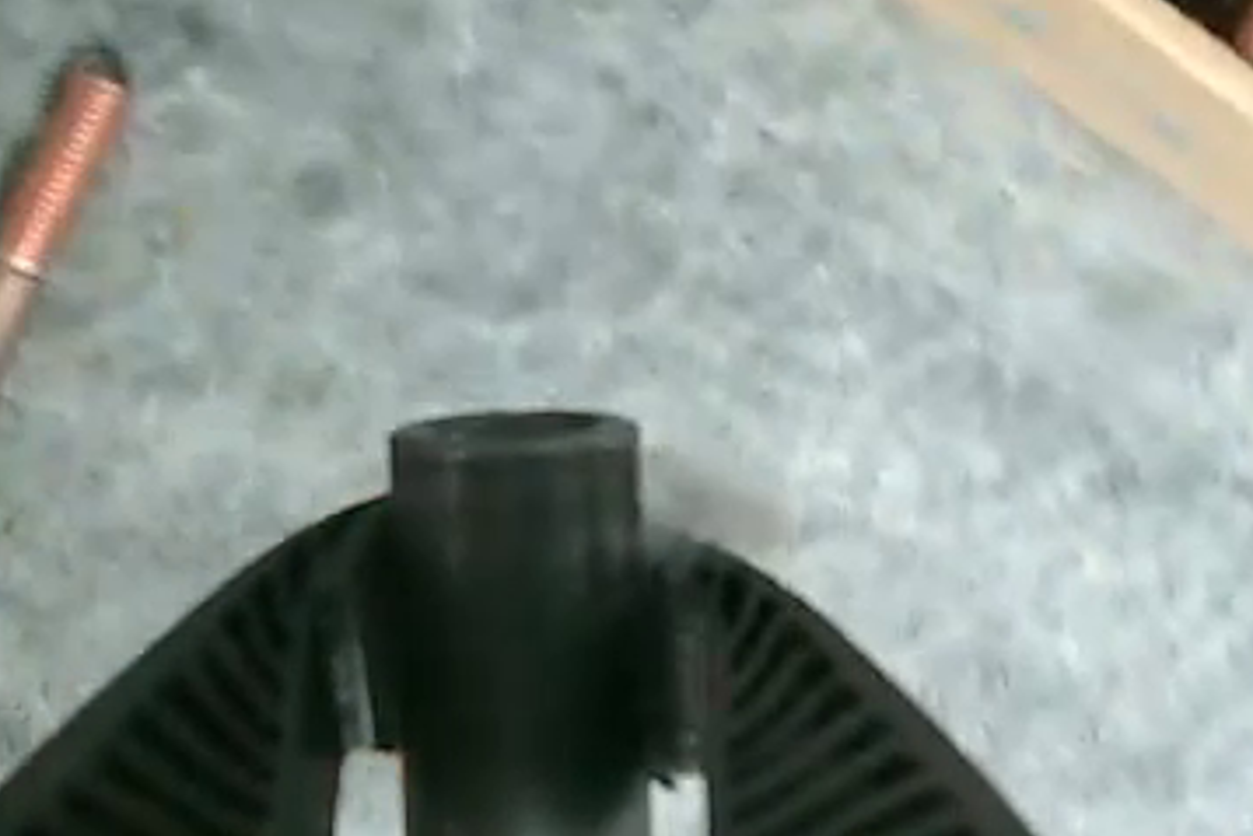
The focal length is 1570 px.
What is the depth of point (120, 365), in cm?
22.6
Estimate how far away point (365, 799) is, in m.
0.235
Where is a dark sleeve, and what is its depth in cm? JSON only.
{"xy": [512, 736], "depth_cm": 10.8}
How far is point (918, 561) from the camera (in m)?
0.246
